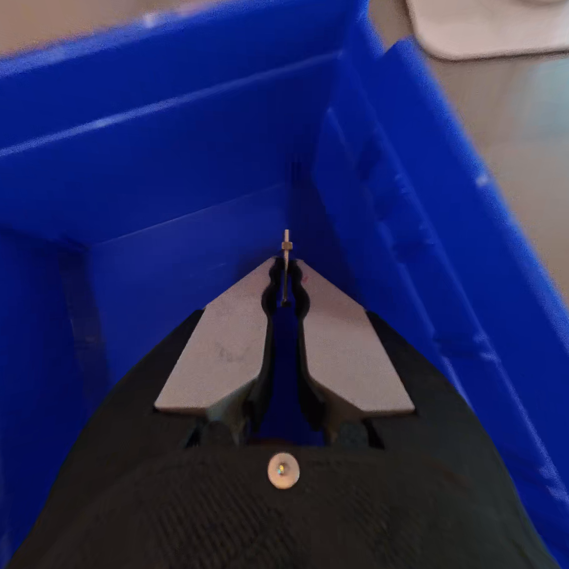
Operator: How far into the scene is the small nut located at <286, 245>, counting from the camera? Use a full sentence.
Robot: The depth at the small nut located at <286, 245> is 144 millimeters.
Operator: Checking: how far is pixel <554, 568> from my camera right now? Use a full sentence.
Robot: The depth of pixel <554, 568> is 42 millimeters.
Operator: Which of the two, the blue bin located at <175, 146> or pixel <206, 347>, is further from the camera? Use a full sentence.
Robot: Between pixel <206, 347> and the blue bin located at <175, 146>, the one that lies farther from the camera is the blue bin located at <175, 146>.
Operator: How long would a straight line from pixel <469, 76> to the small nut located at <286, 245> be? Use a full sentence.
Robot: The actual distance between pixel <469, 76> and the small nut located at <286, 245> is close to 217 millimeters.
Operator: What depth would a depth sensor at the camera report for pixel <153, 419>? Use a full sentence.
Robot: The z-distance from the camera to pixel <153, 419> is 62 millimeters.
